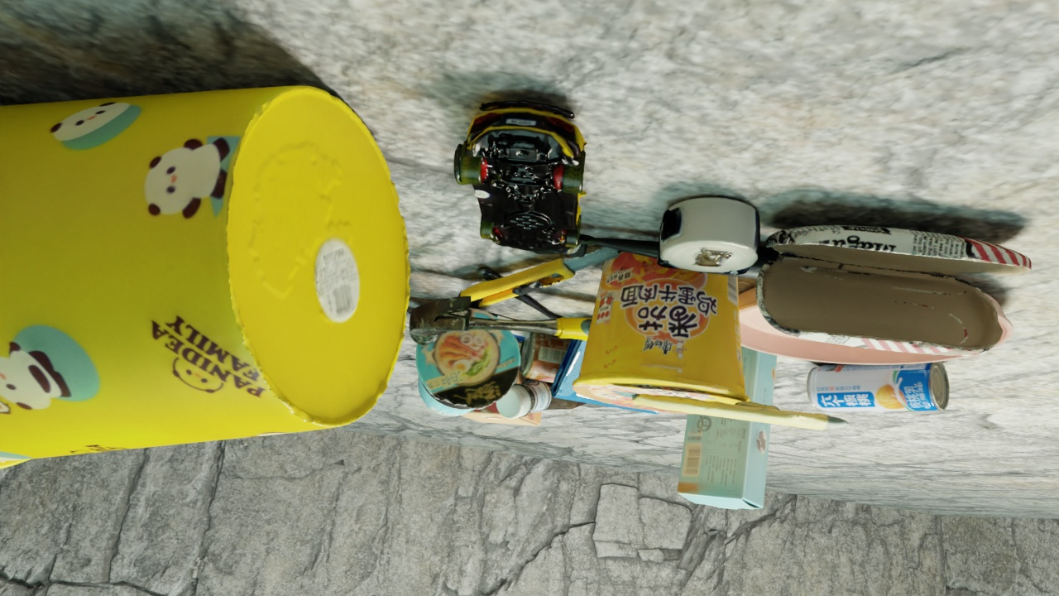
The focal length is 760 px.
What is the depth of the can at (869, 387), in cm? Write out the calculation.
Edges: (806, 389), (949, 387)
Actual size ≈ 15.6 cm
Size in the image = √((949 - 806)² + (389 - 387)²) = 143 px
Depth = focal length × actual size / size in the image = 760 × 15.6 / 143 = 82.9 cm
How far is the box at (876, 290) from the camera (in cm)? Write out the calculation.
Edges: (768, 238), (1029, 269)
Actual size ≈ 17.1 cm
Size in the image = √((1029 - 768)² + (269 - 238)²) = 263 px
Depth = focal length × actual size / size in the image = 760 × 17.1 / 263 = 49.4 cm
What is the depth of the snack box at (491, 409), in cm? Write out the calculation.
Edges: (463, 415), (519, 372)
Actual size ≈ 9.3 cm
Size in the image = √((519 - 463)² + (415 - 372)²) = 71 px
Depth = focal length × actual size / size in the image = 760 × 9.3 / 71 = 99.5 cm
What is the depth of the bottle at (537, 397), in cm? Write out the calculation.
Edges: (504, 417), (576, 401)
Actual size ≈ 9.1 cm
Size in the image = √((576 - 504)² + (417 - 401)²) = 74 px
Depth = focal length × actual size / size in the image = 760 × 9.1 / 74 = 93.5 cm
